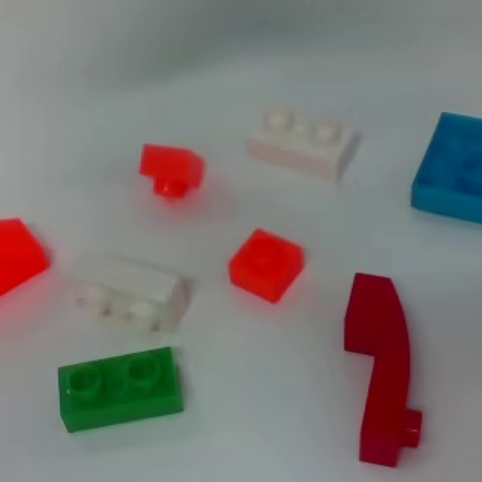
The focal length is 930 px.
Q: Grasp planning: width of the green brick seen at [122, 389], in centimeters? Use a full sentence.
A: The estimated width of the green brick seen at [122, 389] is 1.8 centimeters.
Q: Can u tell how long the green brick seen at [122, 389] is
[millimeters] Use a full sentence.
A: Taking its longest dimension, the green brick seen at [122, 389] measures about 32 millimeters.
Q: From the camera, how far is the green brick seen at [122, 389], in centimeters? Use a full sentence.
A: Relative to the camera, the green brick seen at [122, 389] sits at a depth of 24.1 centimeters.
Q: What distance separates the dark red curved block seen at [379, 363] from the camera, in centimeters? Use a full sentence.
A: The dark red curved block seen at [379, 363] lies at roughly 23.1 centimeters from the camera.
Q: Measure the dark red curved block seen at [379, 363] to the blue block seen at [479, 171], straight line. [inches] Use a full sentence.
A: The dark red curved block seen at [379, 363] and the blue block seen at [479, 171] sit about 2.8 inches from each other.
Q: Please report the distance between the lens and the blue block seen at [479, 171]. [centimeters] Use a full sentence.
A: The blue block seen at [479, 171] lies at roughly 26.6 centimeters from the camera.
